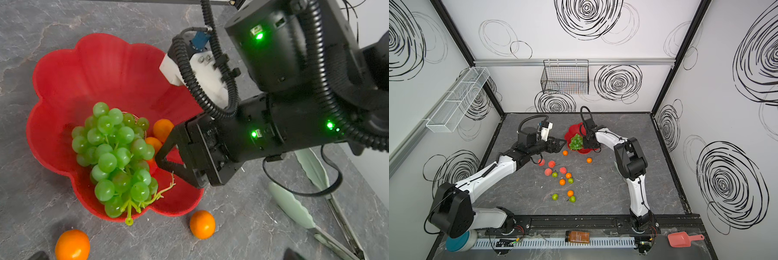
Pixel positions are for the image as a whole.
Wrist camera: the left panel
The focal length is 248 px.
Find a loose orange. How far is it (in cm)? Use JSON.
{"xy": [72, 248], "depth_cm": 23.4}
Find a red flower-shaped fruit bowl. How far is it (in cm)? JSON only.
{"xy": [99, 67], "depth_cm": 36.1}
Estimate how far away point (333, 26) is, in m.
0.164
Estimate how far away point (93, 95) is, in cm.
35.7
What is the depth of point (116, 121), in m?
0.283
